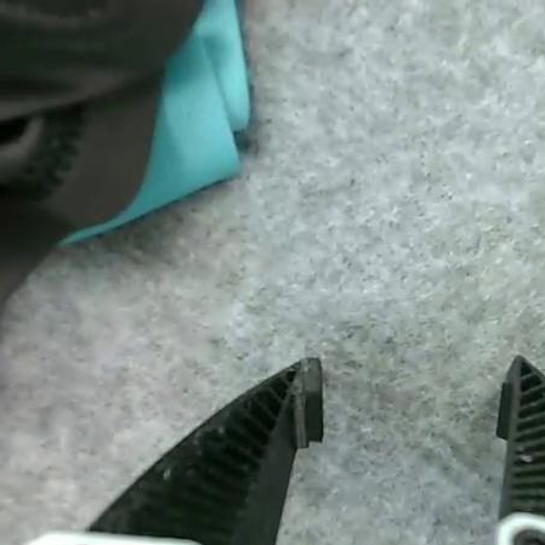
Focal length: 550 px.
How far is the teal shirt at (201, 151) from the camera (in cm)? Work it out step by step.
Real span ≈ 1.8 cm
Edges: (155, 124), (236, 172)
Span in the image = √((236 - 155)² + (172 - 124)²) = 94 px
Distance = focal length × real span / span in the image = 550 × 1.8 / 94 = 10.5 cm
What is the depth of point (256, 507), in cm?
8.9
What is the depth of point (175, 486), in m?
0.086
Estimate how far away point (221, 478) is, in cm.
9.0
